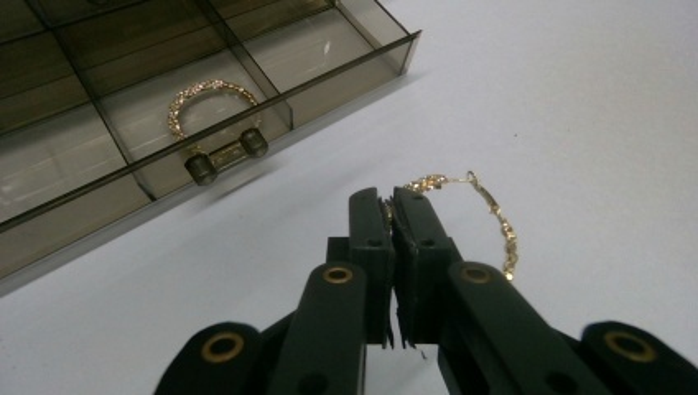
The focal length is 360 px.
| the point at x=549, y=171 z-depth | 19.1 centimetres |
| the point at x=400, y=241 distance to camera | 8.5 centimetres |
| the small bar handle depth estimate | 15.6 centimetres |
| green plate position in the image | Not visible |
